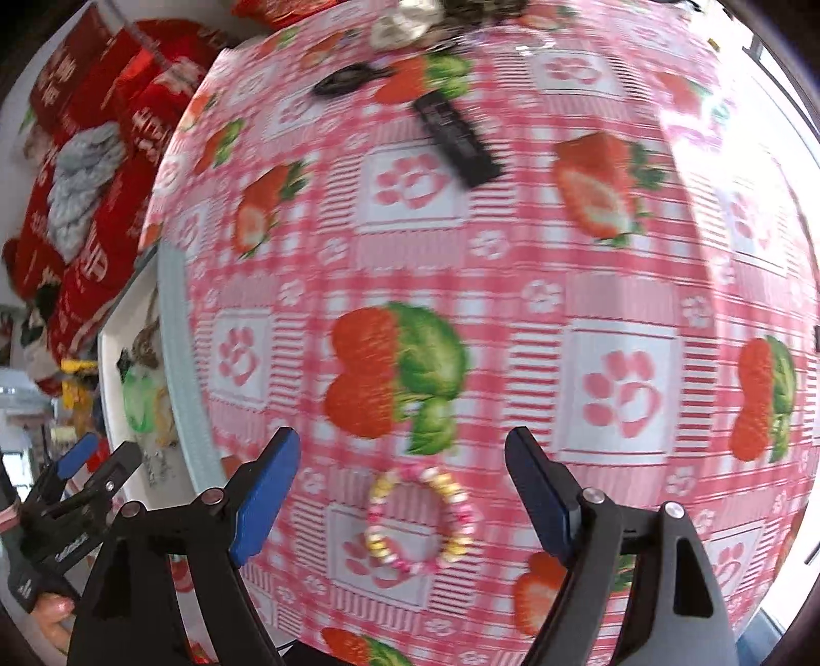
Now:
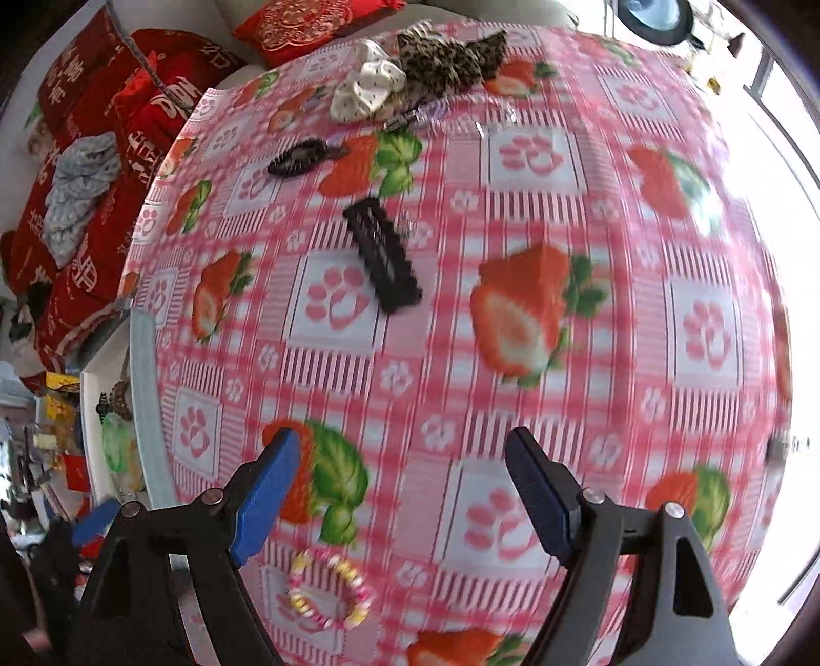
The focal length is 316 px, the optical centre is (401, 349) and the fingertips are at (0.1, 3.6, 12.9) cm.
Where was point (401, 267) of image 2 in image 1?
[479, 146]
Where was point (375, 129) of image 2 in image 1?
[420, 53]
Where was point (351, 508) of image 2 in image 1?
[449, 400]
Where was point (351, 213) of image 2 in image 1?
[420, 105]
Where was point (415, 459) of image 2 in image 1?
[519, 329]
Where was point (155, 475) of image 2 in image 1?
[188, 417]
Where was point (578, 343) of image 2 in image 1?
[653, 212]
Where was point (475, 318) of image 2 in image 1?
[558, 188]
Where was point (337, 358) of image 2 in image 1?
[418, 235]
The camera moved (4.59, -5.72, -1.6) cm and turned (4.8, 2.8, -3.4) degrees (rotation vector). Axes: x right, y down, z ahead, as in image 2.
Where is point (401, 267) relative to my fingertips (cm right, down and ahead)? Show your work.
Same point in image 1: (479, 146)
Lens distortion: too large to triangulate
Depth ≈ 19.0 cm
Right of the camera ≈ 0.0 cm
Down from the camera ≈ -5.1 cm
From the fingertips = (right, down, depth) − fingertips = (0.0, -5.1, 19.0) − (0.1, 3.6, 12.9) = (-0.1, -8.7, 6.1) cm
If I closed now, would that point be between the fingertips? no
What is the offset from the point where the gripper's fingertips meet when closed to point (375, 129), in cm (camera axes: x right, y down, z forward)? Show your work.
Same point in image 1: (420, 53)
Lens distortion: too large to triangulate
Depth ≈ 23.1 cm
Right of the camera ≈ -2.3 cm
Down from the camera ≈ -19.6 cm
From the fingertips = (right, down, depth) − fingertips = (-2.3, -19.6, 23.1) − (0.1, 3.6, 12.9) = (-2.4, -23.2, 10.2) cm
If I closed now, would that point be between the fingertips? no
